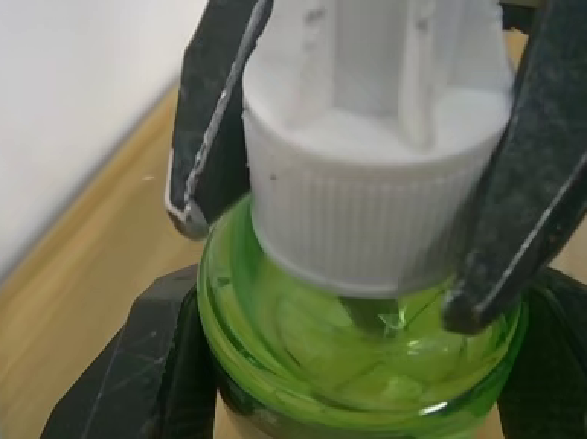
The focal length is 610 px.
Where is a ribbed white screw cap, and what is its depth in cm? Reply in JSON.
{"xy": [380, 206], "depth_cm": 5.3}
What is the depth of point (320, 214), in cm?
5.5
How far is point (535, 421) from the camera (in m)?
0.07
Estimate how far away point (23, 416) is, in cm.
23.0
